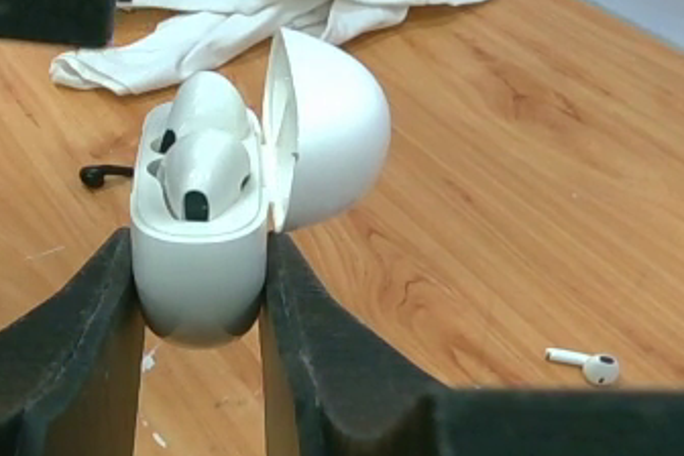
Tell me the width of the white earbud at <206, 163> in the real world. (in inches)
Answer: 0.5 inches
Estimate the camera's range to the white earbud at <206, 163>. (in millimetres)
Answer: 114 millimetres
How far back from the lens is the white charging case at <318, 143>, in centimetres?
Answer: 10.8 centimetres
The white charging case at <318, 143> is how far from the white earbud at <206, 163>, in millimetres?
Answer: 17 millimetres
